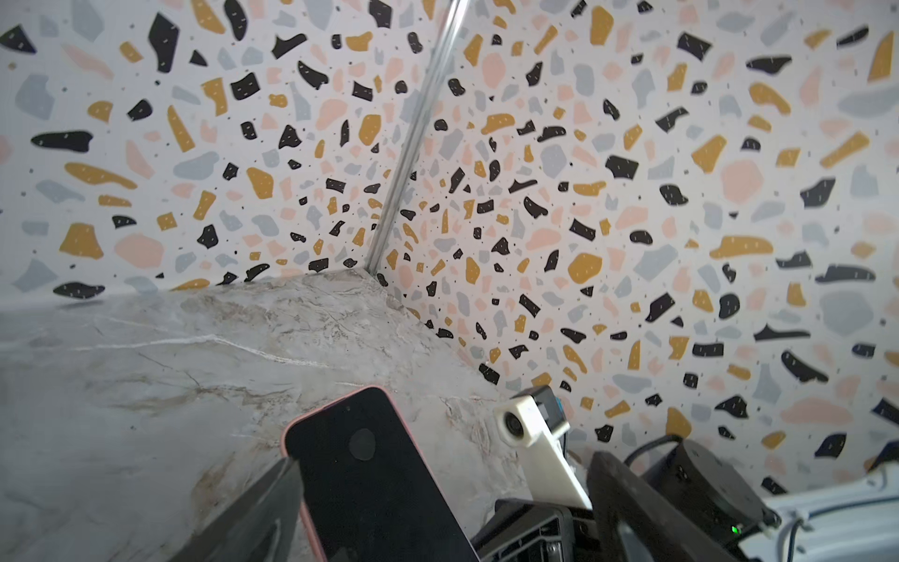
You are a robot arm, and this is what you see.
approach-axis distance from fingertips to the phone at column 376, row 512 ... 4.8 cm
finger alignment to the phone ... Left 3.7 cm, down 9.5 cm
